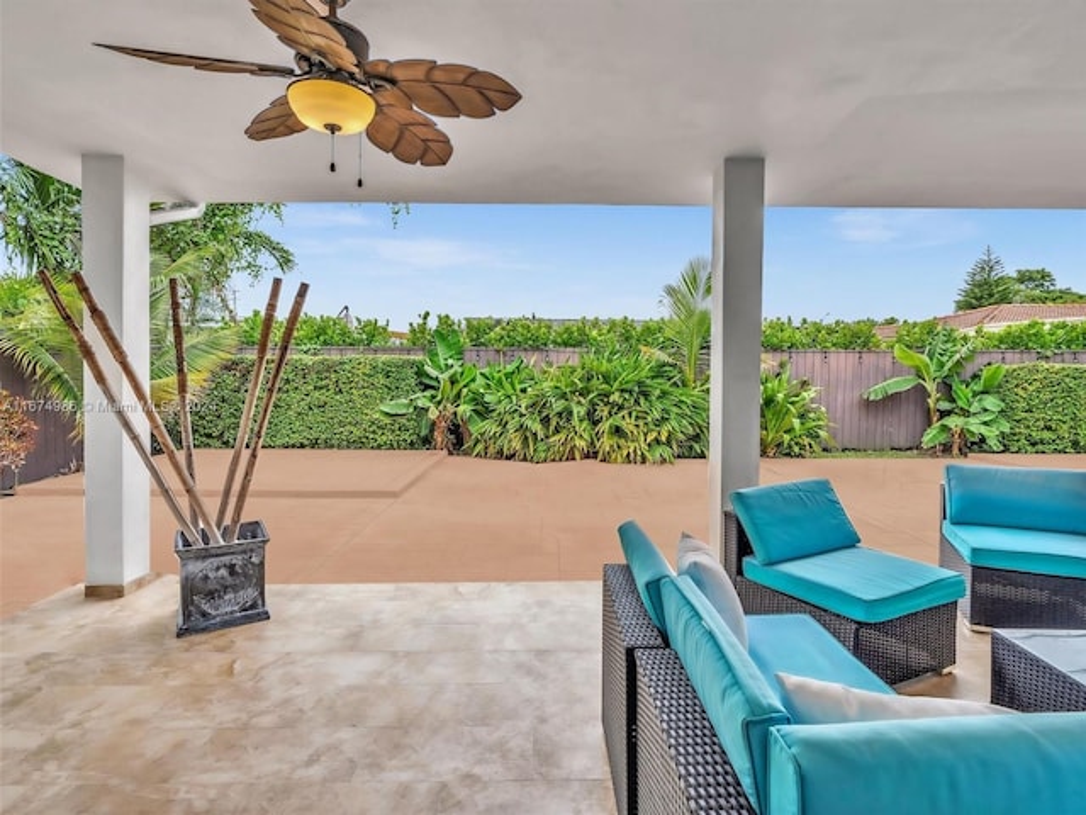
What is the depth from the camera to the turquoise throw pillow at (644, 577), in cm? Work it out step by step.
Edges: (622, 522), (665, 631)
True size across the line of sight ≈ 34.2 cm
Size in pixels = √((665 − 622)² + (631 − 522)²) = 117 px
Focal length ≈ 620 px
Depth = focal length × true size ÷ size in pixels = 620 × 34.2 ÷ 117 = 181.2 cm
